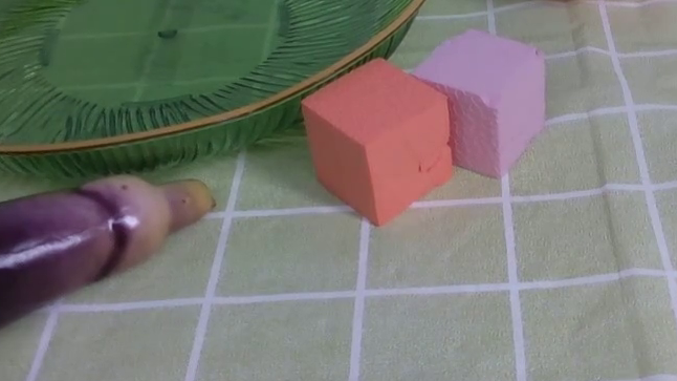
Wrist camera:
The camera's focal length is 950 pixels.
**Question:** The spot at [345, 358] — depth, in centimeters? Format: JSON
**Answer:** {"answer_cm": 27.5}

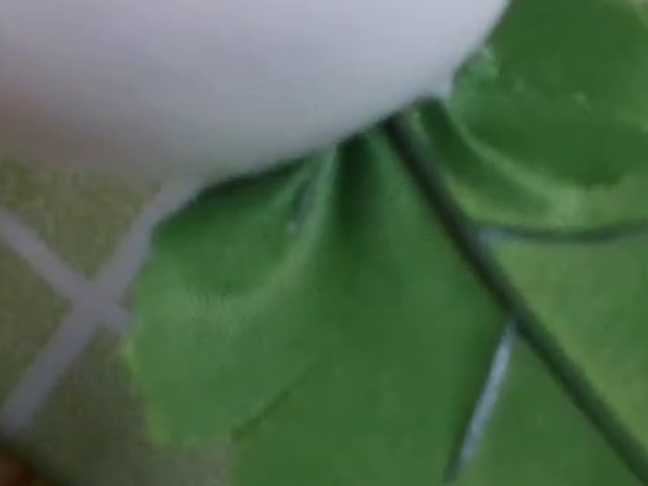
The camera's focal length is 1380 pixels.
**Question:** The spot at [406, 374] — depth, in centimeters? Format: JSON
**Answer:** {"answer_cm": 9.8}

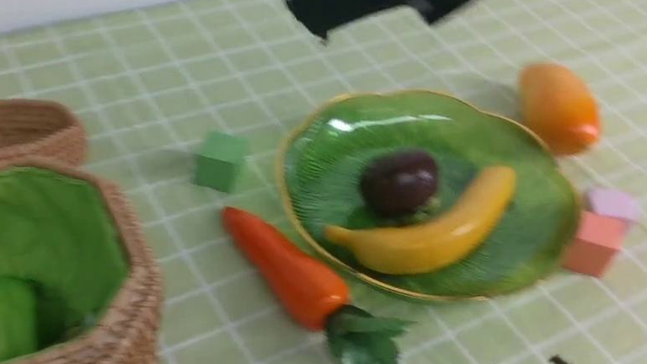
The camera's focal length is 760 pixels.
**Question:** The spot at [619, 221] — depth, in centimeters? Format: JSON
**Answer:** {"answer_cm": 62.8}

